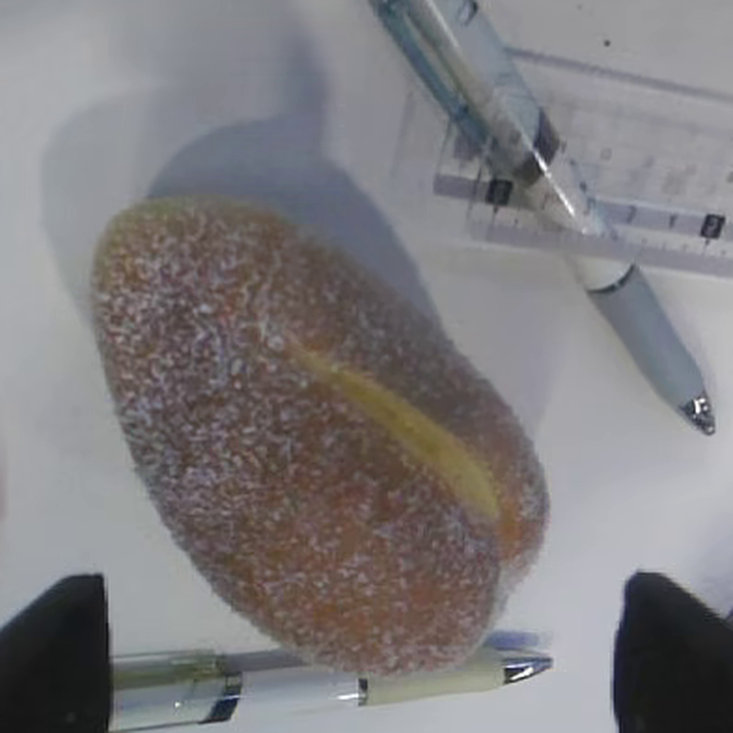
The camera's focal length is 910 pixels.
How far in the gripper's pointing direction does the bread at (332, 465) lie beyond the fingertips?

0.028m.

